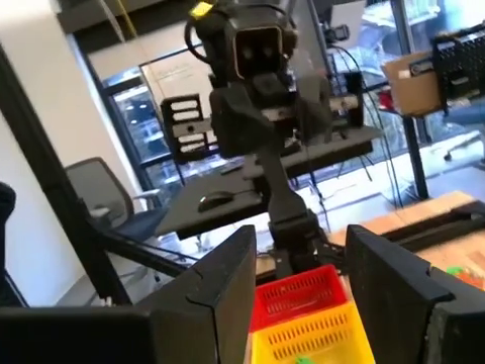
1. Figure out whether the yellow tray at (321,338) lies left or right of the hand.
right
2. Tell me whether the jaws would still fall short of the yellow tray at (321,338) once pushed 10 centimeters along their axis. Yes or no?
yes
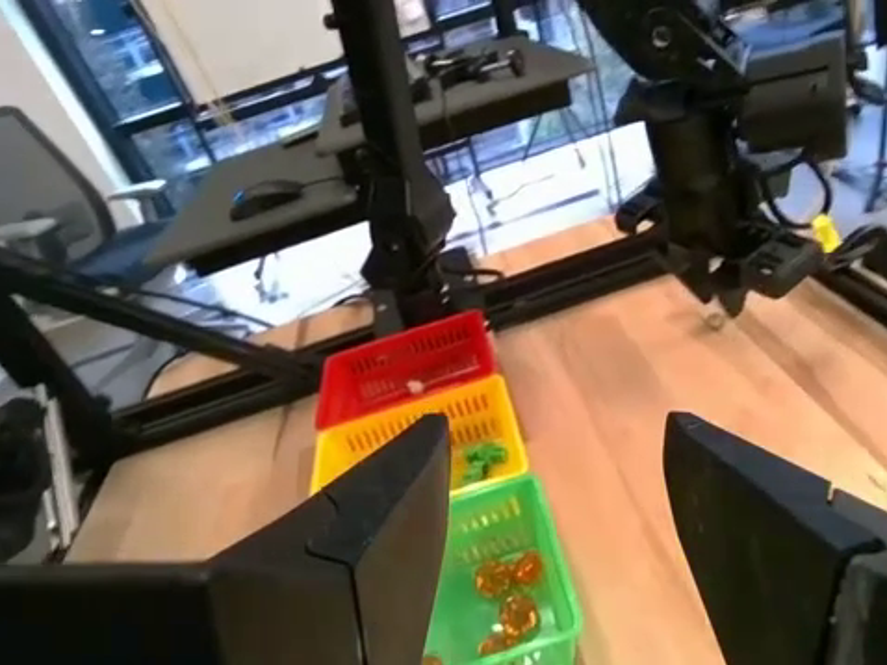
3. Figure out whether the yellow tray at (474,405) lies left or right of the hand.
left
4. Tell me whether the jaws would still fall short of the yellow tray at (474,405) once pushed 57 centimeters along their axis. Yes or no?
no
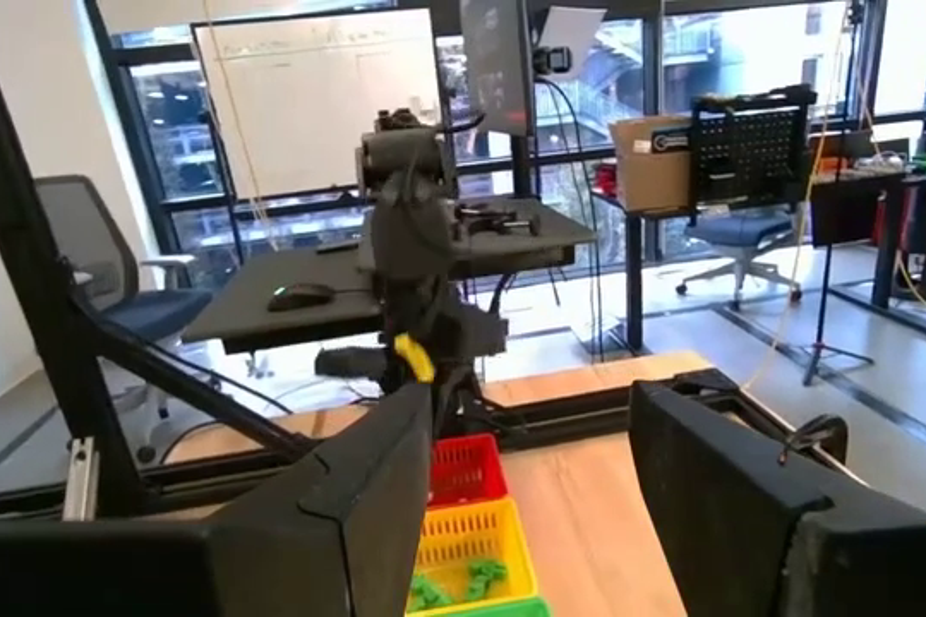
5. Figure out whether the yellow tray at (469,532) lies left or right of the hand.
left
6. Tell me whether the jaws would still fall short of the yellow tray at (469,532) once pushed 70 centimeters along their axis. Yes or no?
no
